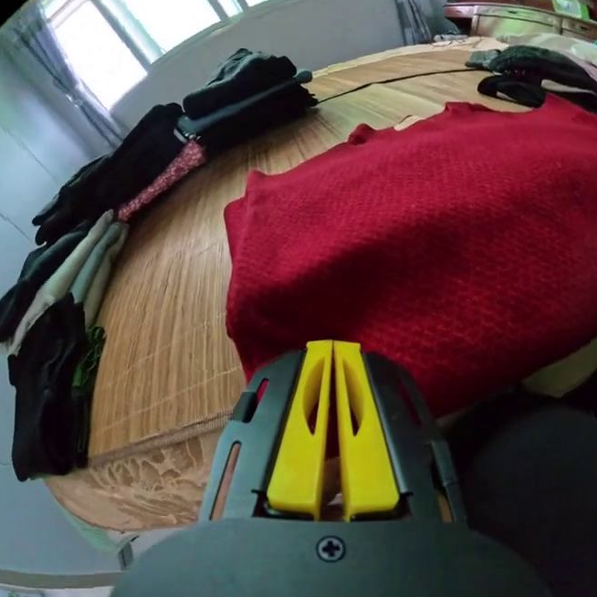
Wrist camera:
[request] Say whether the surface at [361, 281] is located less than 12cm from the camera that shot this. Write 1 for yes and 0 for no.
[reply] 0
[request] Work out how far the surface at [257, 175] is from the camera's viewpoint. Measure in cm.
[reply] 42cm
[request] Tell me the depth offset from the surface at [539, 253] to the surface at [194, 408]. Measure in cm.
[reply] 11cm
[request] Work out how far the surface at [279, 263] is from the camera's viewpoint. Measure in cm.
[reply] 24cm
